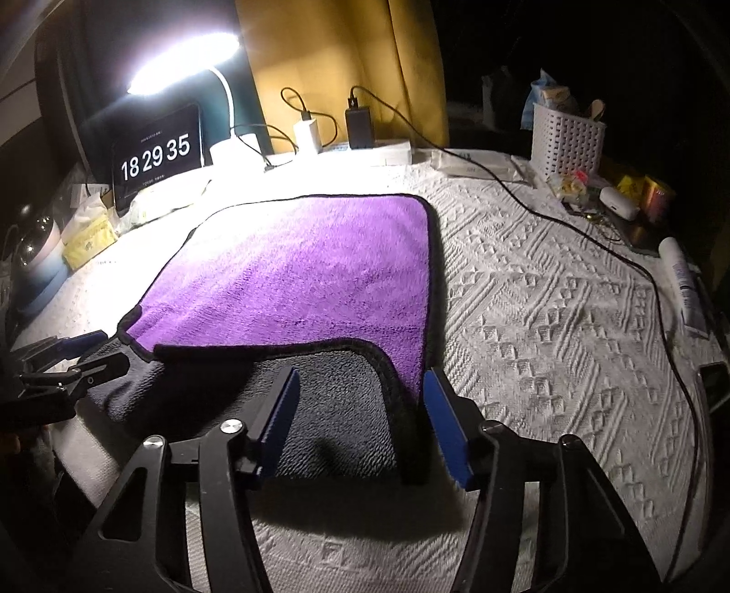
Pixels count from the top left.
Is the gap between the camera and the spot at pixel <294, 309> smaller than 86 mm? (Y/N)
N
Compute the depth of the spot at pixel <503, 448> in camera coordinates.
64 mm
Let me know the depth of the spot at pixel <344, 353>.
165 mm
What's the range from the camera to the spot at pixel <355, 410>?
131 mm
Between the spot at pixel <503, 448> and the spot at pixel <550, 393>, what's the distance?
102 mm
